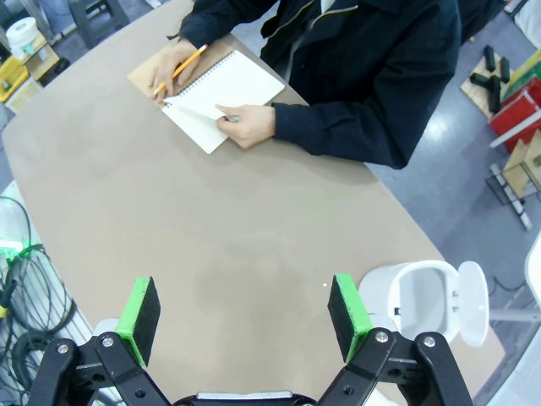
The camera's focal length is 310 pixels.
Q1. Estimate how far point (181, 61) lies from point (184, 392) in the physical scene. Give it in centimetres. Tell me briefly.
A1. The vector from point (184, 392) to point (181, 61) has a length of 62.8 cm.

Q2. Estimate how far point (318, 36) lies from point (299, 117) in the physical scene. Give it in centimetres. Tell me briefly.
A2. The vector from point (299, 117) to point (318, 36) has a length of 16.1 cm.

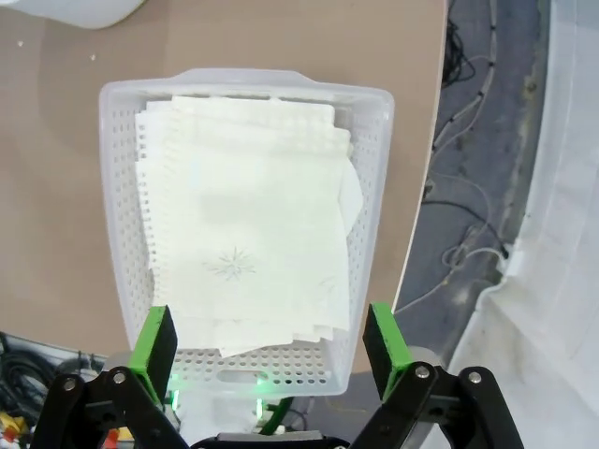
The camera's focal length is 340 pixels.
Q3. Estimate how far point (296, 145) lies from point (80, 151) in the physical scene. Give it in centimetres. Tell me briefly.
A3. The vector from point (80, 151) to point (296, 145) has a length of 21.5 cm.

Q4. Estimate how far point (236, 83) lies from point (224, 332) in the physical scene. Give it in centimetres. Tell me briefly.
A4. The vector from point (224, 332) to point (236, 83) has a length of 24.7 cm.

